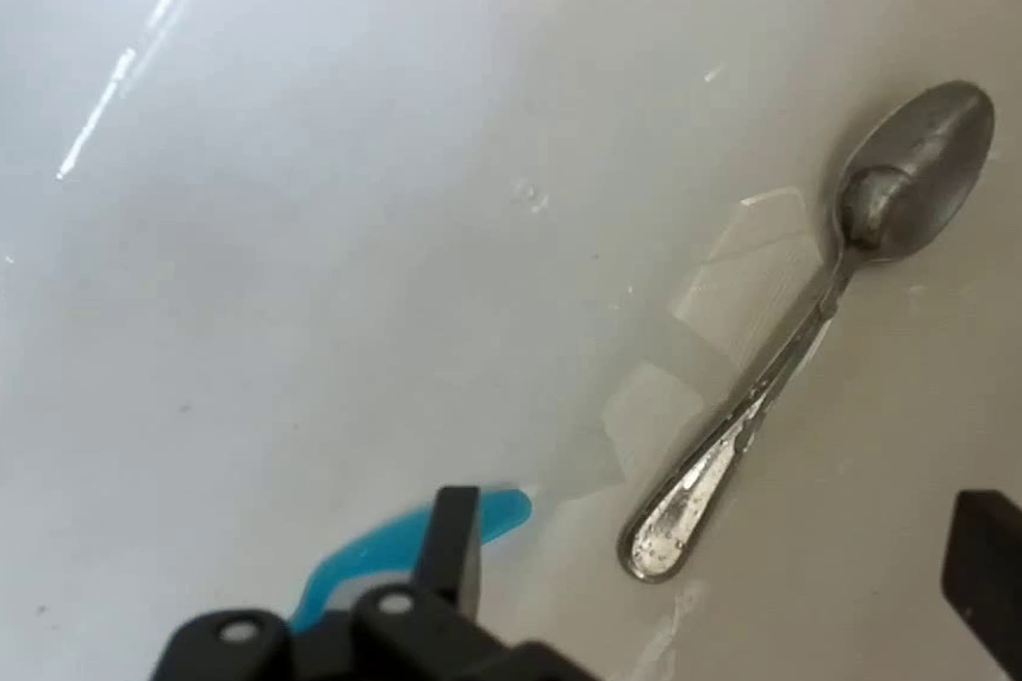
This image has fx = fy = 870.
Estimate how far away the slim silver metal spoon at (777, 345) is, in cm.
28.4
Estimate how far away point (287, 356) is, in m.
0.271
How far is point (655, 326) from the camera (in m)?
0.293
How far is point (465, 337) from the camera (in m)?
0.281
